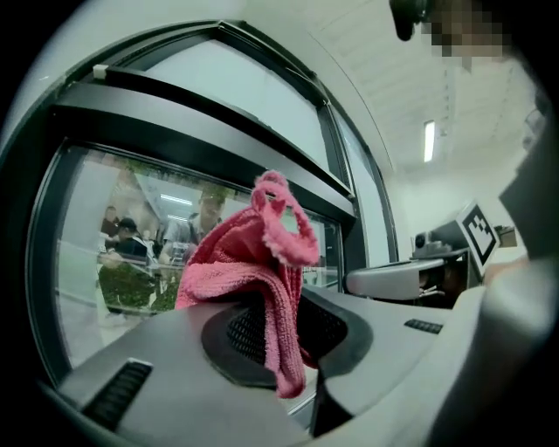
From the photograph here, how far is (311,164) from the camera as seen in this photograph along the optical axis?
330 mm

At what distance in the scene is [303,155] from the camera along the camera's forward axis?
304 mm

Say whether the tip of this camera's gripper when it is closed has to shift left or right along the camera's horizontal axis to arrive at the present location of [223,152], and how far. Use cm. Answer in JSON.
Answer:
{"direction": "left", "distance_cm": 9.9}

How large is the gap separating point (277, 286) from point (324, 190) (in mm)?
334

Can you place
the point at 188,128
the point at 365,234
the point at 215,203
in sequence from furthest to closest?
the point at 365,234, the point at 215,203, the point at 188,128

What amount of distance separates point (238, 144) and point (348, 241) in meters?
0.540

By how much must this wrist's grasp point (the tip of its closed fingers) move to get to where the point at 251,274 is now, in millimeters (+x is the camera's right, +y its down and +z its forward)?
(-25, -23, -39)

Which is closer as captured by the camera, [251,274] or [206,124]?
[251,274]

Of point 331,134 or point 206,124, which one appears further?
point 331,134

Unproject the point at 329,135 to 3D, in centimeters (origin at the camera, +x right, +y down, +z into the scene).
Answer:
(27.5, -47.9, 64.2)

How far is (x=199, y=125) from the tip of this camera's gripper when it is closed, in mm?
243

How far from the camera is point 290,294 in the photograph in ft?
0.239

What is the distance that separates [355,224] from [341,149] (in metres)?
0.379

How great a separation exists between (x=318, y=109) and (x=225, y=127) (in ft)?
2.986

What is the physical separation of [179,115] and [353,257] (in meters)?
0.658

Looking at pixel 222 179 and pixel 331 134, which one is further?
pixel 331 134

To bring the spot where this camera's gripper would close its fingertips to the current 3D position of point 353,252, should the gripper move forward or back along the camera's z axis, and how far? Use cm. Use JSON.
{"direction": "forward", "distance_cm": 39.3}

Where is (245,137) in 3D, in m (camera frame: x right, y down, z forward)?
(-0.063, -0.150, 0.210)

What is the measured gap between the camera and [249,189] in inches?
11.45

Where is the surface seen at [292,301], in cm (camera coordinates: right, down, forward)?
(0.7, 5.0, 7.4)

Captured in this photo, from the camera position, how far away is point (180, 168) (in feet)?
0.665

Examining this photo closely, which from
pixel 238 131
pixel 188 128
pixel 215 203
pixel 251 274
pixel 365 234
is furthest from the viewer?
pixel 365 234

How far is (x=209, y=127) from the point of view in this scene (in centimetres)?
16.6

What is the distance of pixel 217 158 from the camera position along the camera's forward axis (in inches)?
7.64

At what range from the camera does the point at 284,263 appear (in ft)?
0.239

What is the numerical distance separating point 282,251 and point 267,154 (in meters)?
0.222

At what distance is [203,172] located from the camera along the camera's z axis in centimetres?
22.3
